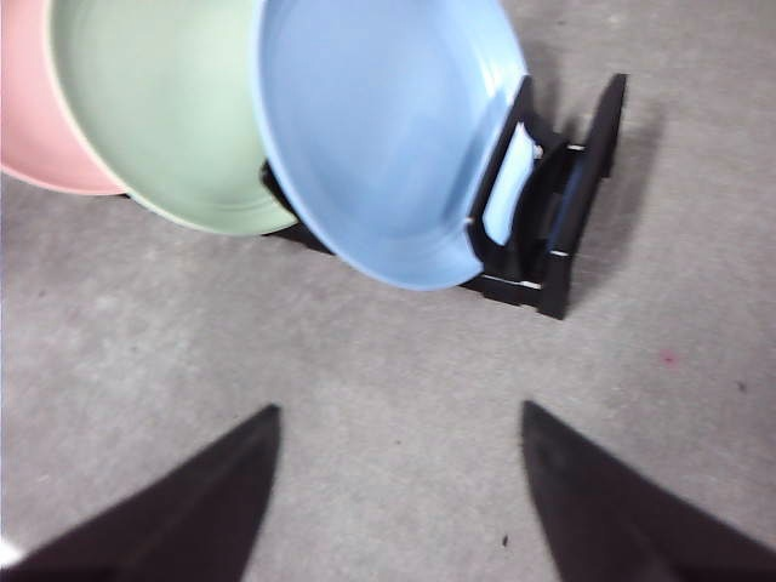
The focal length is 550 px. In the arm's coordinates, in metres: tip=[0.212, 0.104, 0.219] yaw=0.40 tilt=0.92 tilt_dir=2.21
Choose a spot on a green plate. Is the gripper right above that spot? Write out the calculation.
Green plate: at (159, 109)
Where the gripper would land: (503, 526)
Error right in the image ≈ -0.172 m
Error up in the image ≈ 0.220 m
Image right, in the arm's axes = (cos(yaw), sin(yaw)) = (cos(0.40), sin(0.40)) = (0.921, 0.389)
Image up, in the arm's axes = (-sin(yaw), cos(yaw)) = (-0.389, 0.921)
Move = error right × image right + error up × image up = -0.172 × (0.921, 0.389) + 0.220 × (-0.389, 0.921) = (-0.244, 0.136) m
New position = tip + move = (0.212, 0.104) + (-0.244, 0.136) = (-0.032, 0.240) m
Distance to move = √((-0.244)² + 0.136²) = 0.279 m
Lined up (within 0.02 m)? 0.279 ≥ 0.02, so no
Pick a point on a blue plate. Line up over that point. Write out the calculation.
Blue plate: at (377, 135)
Where the gripper would land: (503, 526)
Error right in the image ≈ -0.038 m
Error up in the image ≈ 0.181 m
Image right, in the arm's axes = (cos(yaw), sin(yaw)) = (cos(0.40), sin(0.40)) = (0.921, 0.389)
Image up, in the arm's axes = (-sin(yaw), cos(yaw)) = (-0.389, 0.921)
Move = error right × image right + error up × image up = -0.038 × (0.921, 0.389) + 0.181 × (-0.389, 0.921) = (-0.105, 0.152) m
New position = tip + move = (0.212, 0.104) + (-0.105, 0.152) = (0.107, 0.256) m
Distance to move = √((-0.105)² + 0.152²) = 0.185 m
Lined up before moving (within 0.02 m)? 0.185 ≥ 0.02, so no
